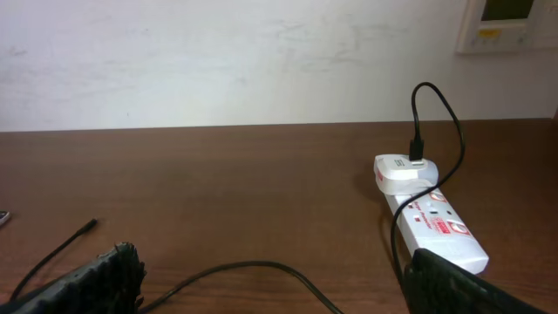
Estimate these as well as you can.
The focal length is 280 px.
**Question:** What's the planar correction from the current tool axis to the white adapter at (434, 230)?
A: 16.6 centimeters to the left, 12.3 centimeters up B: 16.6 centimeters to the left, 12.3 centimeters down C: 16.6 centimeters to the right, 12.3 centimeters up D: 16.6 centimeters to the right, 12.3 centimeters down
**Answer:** D

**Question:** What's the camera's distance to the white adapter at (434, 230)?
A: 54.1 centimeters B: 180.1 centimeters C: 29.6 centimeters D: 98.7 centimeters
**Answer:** C

